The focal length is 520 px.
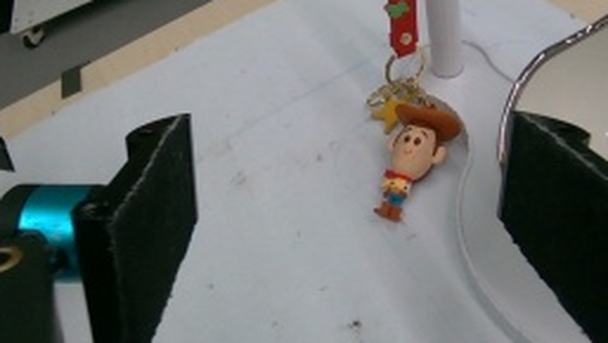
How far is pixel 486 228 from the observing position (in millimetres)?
263

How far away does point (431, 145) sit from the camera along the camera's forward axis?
299 mm

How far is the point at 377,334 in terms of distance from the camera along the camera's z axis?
0.26 metres

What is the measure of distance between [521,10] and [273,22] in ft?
0.67

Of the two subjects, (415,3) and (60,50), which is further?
(60,50)

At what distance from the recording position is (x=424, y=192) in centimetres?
30.4

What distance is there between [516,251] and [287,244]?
125 mm

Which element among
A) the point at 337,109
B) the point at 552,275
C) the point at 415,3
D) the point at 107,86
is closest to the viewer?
the point at 552,275

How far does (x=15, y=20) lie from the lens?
189.5 centimetres

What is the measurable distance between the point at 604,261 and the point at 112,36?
75.85 inches

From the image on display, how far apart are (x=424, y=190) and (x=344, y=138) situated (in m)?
0.07

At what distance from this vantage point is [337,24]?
0.43 m

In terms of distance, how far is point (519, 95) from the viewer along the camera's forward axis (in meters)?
0.23

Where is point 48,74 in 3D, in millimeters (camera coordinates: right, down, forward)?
(-890, -338, 1748)

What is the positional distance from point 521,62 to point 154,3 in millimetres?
1759

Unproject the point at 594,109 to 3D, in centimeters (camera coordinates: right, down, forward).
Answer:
(13.6, -2.9, 24.0)

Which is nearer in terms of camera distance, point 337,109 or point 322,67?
point 337,109

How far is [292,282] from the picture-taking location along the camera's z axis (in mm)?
291

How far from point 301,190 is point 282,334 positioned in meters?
0.09

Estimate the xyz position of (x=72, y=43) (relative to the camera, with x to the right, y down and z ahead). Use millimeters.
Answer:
(-851, -469, 1836)

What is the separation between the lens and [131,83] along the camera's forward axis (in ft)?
1.48

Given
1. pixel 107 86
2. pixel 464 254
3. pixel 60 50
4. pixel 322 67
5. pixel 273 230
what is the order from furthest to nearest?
pixel 60 50 → pixel 107 86 → pixel 322 67 → pixel 273 230 → pixel 464 254

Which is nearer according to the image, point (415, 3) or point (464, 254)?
point (464, 254)
